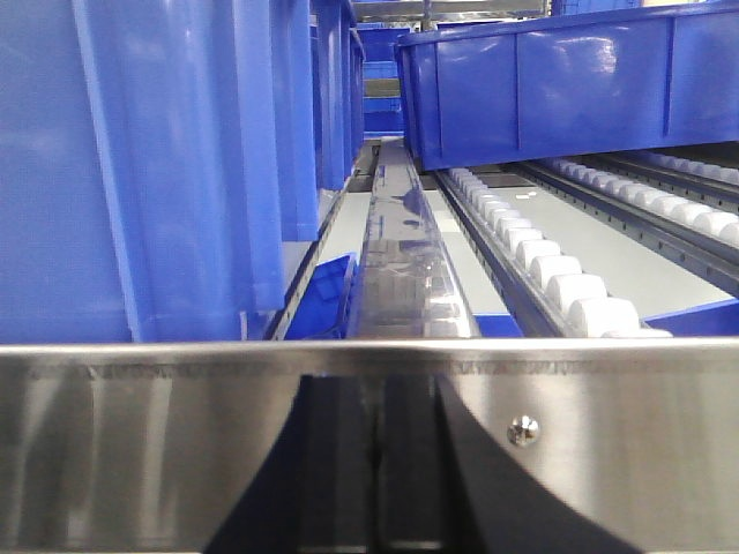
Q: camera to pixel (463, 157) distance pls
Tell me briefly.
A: It's roughly 744 millimetres from the lens.
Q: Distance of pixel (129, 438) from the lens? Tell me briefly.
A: Maybe 165 millimetres.
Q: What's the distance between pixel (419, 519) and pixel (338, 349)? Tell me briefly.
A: It's about 86 millimetres.
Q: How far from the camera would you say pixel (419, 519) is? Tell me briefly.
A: Roughly 75 millimetres.
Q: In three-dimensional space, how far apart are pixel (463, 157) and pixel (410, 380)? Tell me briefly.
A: approx 668 millimetres
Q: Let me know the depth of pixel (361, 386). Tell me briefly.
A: Looks like 100 millimetres.
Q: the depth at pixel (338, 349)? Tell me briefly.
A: Its depth is about 160 millimetres.
